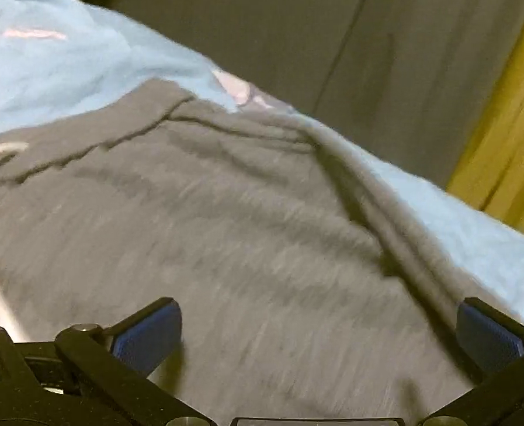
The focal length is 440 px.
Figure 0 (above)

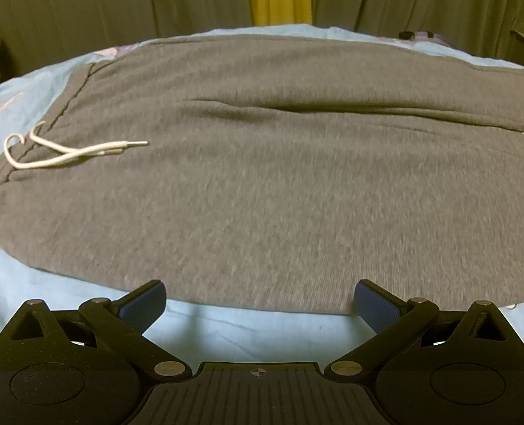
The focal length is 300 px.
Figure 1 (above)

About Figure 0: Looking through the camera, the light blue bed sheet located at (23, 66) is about 34.9 centimeters away.
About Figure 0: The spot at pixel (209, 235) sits 24.9 centimeters from the camera.
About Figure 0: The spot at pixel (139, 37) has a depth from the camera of 50.5 centimeters.
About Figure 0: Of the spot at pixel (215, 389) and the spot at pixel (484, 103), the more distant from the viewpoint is the spot at pixel (484, 103).
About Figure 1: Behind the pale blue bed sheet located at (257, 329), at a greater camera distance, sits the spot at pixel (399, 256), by 3.2 centimeters.
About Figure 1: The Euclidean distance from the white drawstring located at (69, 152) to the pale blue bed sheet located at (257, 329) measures 25.7 centimeters.
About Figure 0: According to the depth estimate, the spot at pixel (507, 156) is 91.5 centimeters from the camera.
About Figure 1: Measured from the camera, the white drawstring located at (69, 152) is 26.5 centimeters away.
